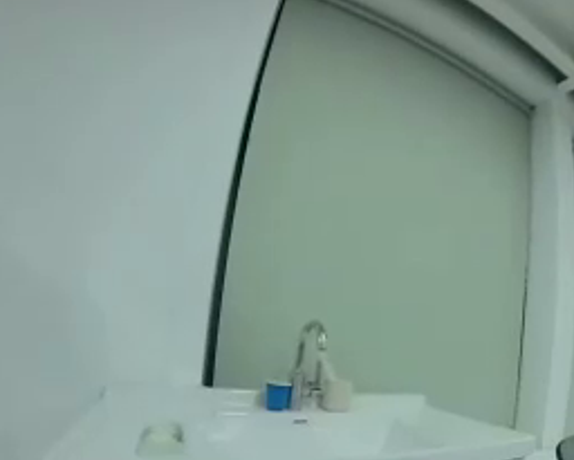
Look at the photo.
<question>What's the straight distance from the point at (440, 144) over to the point at (102, 95) in cm?</question>
<answer>136.3 cm.</answer>
<question>Please tell me whether the point at (102, 187) or the point at (552, 149) is farther from the camera.</question>
<answer>The point at (552, 149).</answer>
<question>What's the length of the vector from the point at (552, 149) to the point at (223, 97) in cm?</question>
<answer>178.9 cm.</answer>
<question>How far is the point at (102, 95) from where the picture was taken in cm?</question>
<answer>104.0 cm.</answer>
<question>Estimate the camera's range to the point at (247, 241). In cm, please.</question>
<answer>116.4 cm.</answer>
<question>Would the point at (128, 191) be more than 57 cm from the camera in this shot?</question>
<answer>Yes.</answer>
<question>What's the depth to the point at (223, 97) in cm?</question>
<answer>113.3 cm.</answer>
